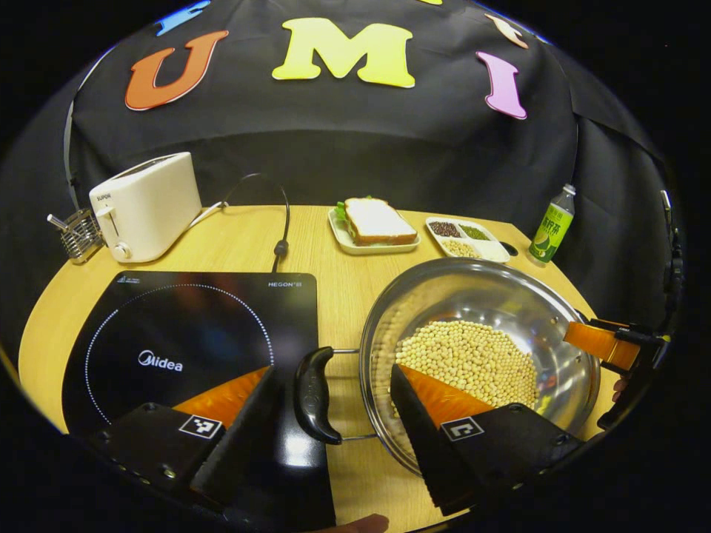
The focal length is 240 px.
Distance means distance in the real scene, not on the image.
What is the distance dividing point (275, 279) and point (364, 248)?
6.05 inches

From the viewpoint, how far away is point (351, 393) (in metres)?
0.168

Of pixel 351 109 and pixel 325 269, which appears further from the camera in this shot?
pixel 351 109

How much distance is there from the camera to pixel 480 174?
0.553 metres

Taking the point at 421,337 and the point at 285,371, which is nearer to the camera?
the point at 285,371

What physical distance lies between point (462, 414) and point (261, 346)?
146mm

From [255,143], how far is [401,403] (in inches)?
24.07

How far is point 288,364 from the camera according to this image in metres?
0.152

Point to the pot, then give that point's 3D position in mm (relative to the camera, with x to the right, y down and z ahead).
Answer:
(478, 348), at (124, 92, 202)

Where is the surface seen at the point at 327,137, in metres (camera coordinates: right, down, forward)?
(-0.062, -0.352, 0.487)

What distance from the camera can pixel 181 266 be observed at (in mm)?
280

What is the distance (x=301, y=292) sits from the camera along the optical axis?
216 millimetres

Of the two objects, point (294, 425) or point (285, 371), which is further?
point (285, 371)

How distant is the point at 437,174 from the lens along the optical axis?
55.8 centimetres

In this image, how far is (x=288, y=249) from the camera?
34.2cm

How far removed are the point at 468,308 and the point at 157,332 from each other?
0.313 meters

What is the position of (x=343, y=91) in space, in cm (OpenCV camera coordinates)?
(-2.1, -47.3, 41.4)

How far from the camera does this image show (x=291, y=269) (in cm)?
30.2
